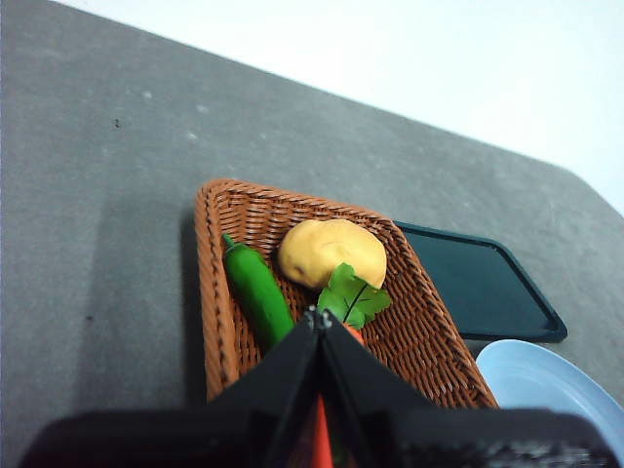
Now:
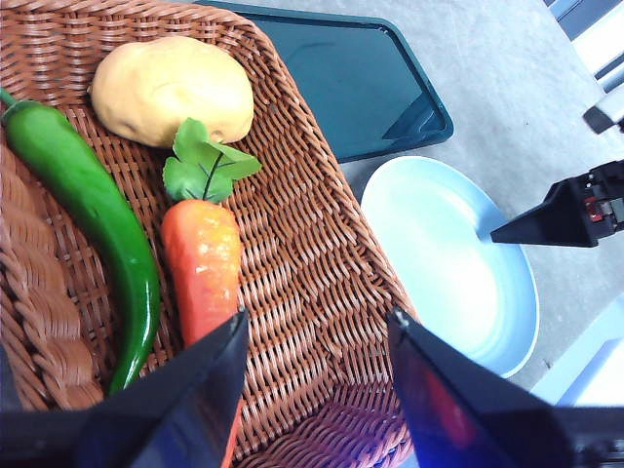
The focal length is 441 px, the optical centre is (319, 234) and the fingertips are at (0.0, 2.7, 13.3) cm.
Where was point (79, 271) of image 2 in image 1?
[245, 362]
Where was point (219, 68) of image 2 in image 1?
[367, 239]
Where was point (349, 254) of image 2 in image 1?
[461, 397]
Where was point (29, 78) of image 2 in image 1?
[243, 236]
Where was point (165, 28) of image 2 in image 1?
[331, 217]
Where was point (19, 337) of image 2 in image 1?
[218, 369]
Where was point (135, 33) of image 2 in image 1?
[312, 217]
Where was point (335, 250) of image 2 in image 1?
[448, 393]
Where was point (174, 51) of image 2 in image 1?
[338, 225]
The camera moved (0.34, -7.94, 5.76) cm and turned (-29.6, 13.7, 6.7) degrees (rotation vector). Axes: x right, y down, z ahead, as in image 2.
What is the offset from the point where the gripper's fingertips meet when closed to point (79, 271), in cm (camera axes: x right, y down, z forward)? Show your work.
In image 1: (245, 362)
Lens distortion: small
Without the rotation = (245, 362) rotated by (29.6, -13.7, -6.7) degrees = (133, 144)
Disparity in y = 144 − 271 = -127 px
Pixels from centre = 144 − 234 = -90 px
Depth = (focal length × move down − pixels from centre × move ahead) / disparity = (441 × (-7.94) − (-90) × 5.76) / (-127) = (-3501.54 − (-518.4)) / (-127) = -2983.14 / (-127) = 23.5 cm
Right of the camera = (x − centre x) × depth / focal length = (79 − 319) × 23.5 / 441 = -12.8 cm
Down from the camera = (y − centre y) × depth / focal length = (271 − 234) × 23.5 / 441 = 2.0 cm
Offset = (right, down, depth) − fingertips = (-12.8, 2.0, 23.5) − (0.0, 2.7, 13.3) = (-12.8, -0.7, 10.2) cm
Between the fingers? no
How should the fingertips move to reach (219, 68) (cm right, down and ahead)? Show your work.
In image 1: (367, 239)
Lens distortion: small
Without the rotation = (367, 239) rotated by (29.6, -13.7, -6.7) degrees = (243, -11)
Disparity in y = -11 − 68 = -79 px
Pixels from centre = -11 − 234 = -245 px
Depth = (focal length × move down − pixels from centre × move ahead) / disparity = (441 × (-7.94) − (-245) × 5.76) / (-79) = (-3501.54 − (-1411.2)) / (-79) = -2090.34 / (-79) = 26.5 cm
Right of the camera = (x − centre x) × depth / focal length = (219 − 319) × 26.5 / 441 = -6.0 cm
Down from the camera = (y − centre y) × depth / focal length = (68 − 234) × 26.5 / 441 = -10.0 cm
Offset = (right, down, depth) − fingertips = (-6.0, -10.0, 26.5) − (0.0, 2.7, 13.3) = (-6.0, -12.7, 13.2) cm
Between the fingers? no
